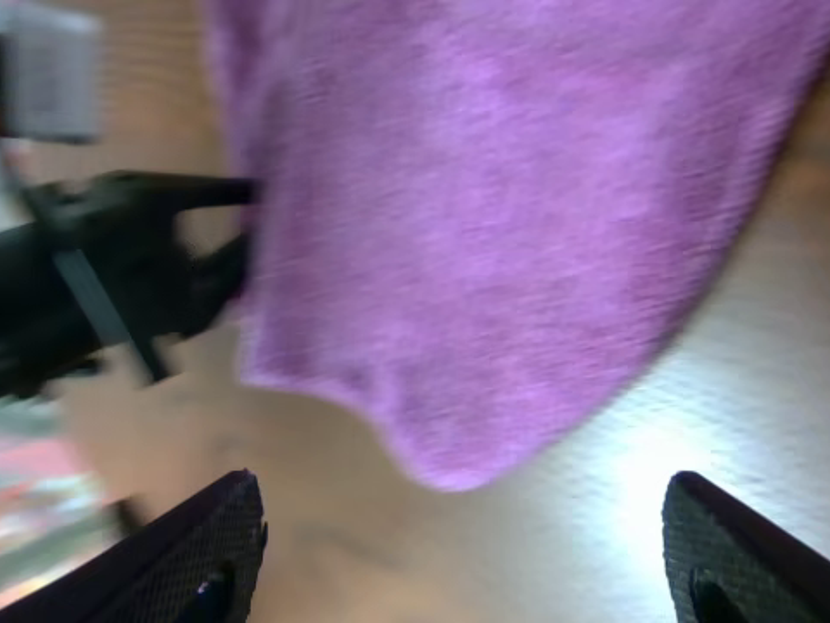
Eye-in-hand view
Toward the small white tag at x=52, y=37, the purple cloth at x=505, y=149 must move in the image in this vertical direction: up.
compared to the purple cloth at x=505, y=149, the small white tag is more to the left in this shot.
